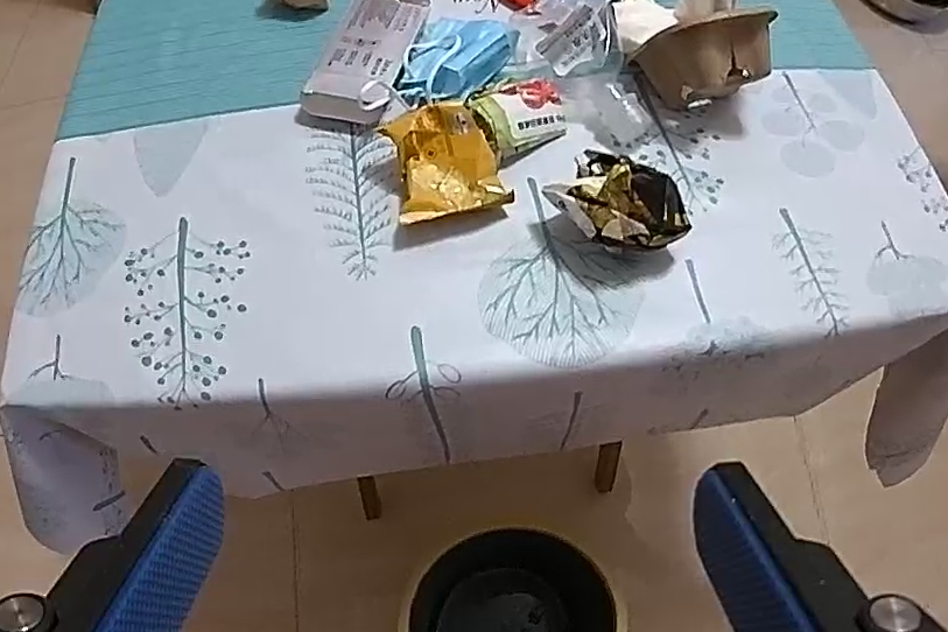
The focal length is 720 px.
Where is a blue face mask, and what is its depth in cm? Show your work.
Position in the image: (457, 58)
Edges: (405, 63), (510, 59)
Apparent span = sqrt((510 - 405)**2 + (63 - 59)**2) = 105 px
True span ~ 7.6 cm
Depth = focal length * true span / apparent span = 720 * 7.6 / 105 = 52.1 cm
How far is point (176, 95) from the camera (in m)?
0.504
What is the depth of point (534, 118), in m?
0.469
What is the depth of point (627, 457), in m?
1.028
